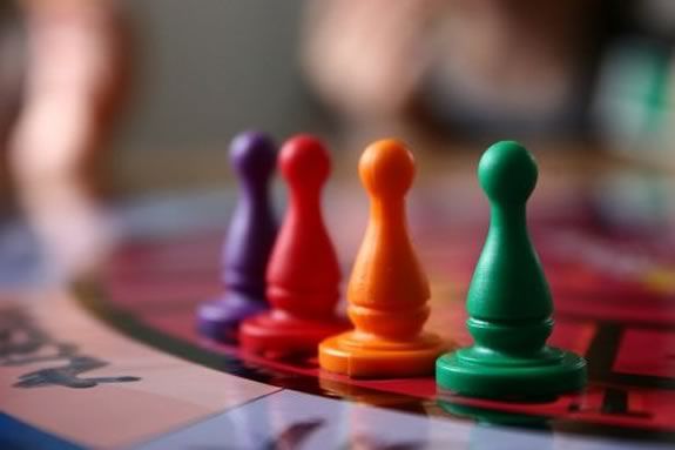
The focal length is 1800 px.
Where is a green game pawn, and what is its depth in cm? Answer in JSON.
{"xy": [508, 299], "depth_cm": 18.4}
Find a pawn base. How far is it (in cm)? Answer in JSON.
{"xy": [511, 374], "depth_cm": 18.2}
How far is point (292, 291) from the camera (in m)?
0.209
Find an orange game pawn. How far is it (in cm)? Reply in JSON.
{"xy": [385, 281], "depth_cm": 19.5}
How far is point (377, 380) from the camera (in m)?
0.193
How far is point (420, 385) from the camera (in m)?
0.190
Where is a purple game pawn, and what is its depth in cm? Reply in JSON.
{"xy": [244, 240], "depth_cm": 22.4}
